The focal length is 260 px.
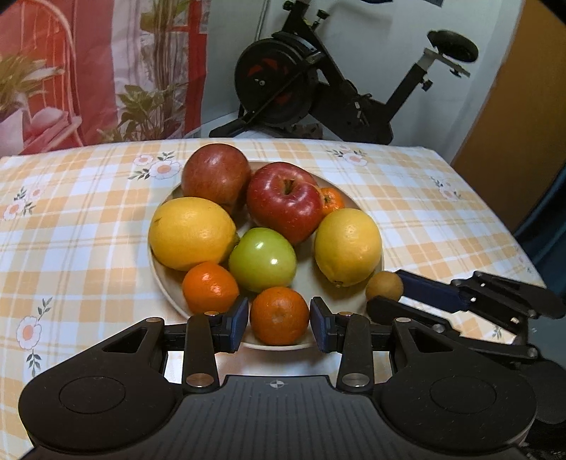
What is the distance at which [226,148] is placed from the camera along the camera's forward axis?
0.207 m

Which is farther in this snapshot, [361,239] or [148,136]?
[148,136]

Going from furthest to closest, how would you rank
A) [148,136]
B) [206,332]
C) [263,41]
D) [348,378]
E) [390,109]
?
[263,41], [390,109], [148,136], [206,332], [348,378]

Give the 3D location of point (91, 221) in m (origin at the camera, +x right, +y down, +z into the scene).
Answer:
(-0.184, -0.018, 0.216)

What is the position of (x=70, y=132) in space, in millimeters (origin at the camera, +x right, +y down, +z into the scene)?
(-468, -244, 425)

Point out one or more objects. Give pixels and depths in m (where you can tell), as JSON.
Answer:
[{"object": "exercise bike", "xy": [318, 81], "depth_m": 1.026}, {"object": "pink printed curtain", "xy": [88, 71], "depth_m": 0.381}, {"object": "plate", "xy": [354, 203]}, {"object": "green apple", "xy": [263, 260], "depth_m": 0.173}, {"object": "small mandarin", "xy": [331, 201], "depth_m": 0.243}]

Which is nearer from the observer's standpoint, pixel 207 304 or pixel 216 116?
pixel 207 304

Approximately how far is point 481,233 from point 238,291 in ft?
1.216

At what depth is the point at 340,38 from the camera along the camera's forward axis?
103.0 cm

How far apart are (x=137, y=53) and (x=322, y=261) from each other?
2.261 ft

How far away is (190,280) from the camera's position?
6.18 inches

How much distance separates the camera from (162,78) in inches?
24.04

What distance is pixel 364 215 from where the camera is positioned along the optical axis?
199 millimetres

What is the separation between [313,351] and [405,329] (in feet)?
0.347

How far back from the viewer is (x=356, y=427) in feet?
0.143

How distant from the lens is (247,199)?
20.4 centimetres

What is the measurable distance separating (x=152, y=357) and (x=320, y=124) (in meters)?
1.407

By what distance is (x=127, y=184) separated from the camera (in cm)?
25.6
